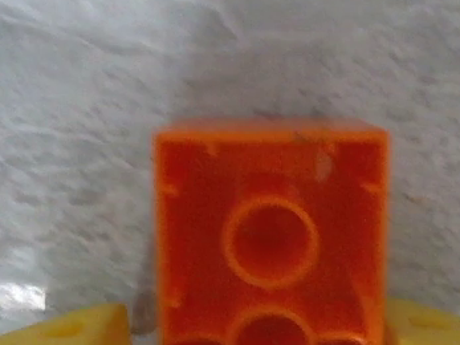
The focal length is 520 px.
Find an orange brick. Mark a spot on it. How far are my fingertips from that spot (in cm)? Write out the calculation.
Where the fingertips would meet: pixel (246, 325), depth ≈ 9.3 cm
Orange brick: pixel (272, 207), depth ≈ 7.8 cm
Ahead = object depth − fingertip depth = 7.8 − 9.3 = -1.5 cm
Right of the fingertips ≈ 0.4 cm
Down from the fingertips ≈ -2.4 cm
Straight-line distance = √(ahead² + right² + down²) = √((-1.5)² + 0.4² + (-2.4)²) = 2.9 cm
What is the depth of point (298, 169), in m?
0.08
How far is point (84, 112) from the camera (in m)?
0.09
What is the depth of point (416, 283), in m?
0.10
